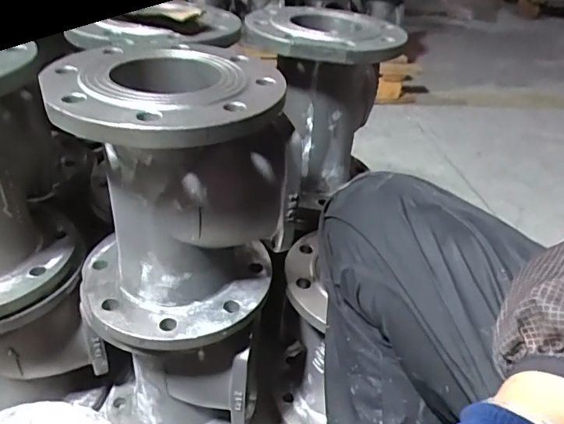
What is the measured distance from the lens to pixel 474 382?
36.3 cm

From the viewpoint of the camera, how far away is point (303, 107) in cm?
64.8

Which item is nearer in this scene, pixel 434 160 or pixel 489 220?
pixel 489 220

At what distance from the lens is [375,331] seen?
1.423 ft

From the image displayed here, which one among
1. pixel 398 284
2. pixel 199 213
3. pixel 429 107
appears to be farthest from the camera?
pixel 429 107

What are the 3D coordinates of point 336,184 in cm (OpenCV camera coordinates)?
(8.3, -4.2, 74.6)

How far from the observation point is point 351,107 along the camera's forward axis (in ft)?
2.290

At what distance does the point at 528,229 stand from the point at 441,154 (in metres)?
0.384

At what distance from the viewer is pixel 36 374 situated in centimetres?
62.3

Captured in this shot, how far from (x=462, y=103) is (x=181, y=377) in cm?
171.8

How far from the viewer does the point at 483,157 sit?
153.4 centimetres

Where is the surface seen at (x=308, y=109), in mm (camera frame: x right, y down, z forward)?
(35, -137, 651)

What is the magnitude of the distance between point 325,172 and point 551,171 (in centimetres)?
108.4

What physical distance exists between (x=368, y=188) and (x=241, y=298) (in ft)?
0.648

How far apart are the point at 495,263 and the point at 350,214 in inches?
4.87

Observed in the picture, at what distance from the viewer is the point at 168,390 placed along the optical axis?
608 mm

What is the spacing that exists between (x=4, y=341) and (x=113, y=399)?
0.198 meters

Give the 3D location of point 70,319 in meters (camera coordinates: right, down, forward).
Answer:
(-0.259, 0.132, 0.596)

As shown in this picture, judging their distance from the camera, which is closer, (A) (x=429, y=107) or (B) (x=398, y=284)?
(B) (x=398, y=284)

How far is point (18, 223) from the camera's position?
1.752 feet

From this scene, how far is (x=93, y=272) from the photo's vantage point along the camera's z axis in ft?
1.815

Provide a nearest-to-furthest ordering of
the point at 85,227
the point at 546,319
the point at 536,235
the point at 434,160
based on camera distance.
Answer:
the point at 546,319, the point at 85,227, the point at 536,235, the point at 434,160

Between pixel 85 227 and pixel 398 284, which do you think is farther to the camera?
pixel 85 227
